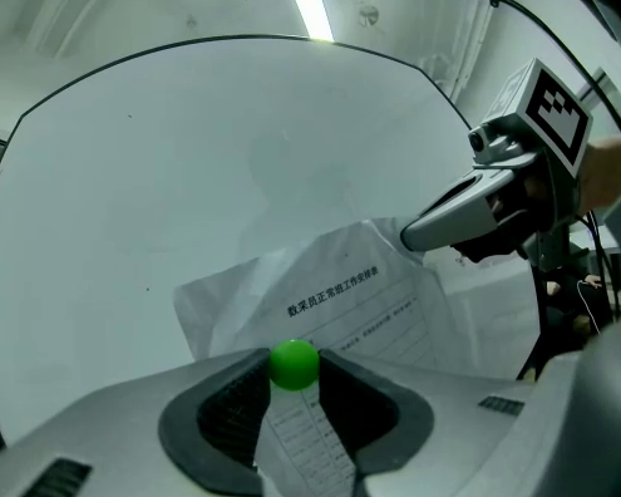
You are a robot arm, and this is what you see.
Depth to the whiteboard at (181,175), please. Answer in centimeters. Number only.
13.8
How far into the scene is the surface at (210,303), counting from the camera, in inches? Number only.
4.7
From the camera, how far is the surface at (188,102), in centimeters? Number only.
15.9
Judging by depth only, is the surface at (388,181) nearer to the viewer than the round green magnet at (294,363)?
no
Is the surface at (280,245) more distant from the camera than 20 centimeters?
no
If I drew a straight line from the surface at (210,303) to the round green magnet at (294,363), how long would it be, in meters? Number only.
0.071
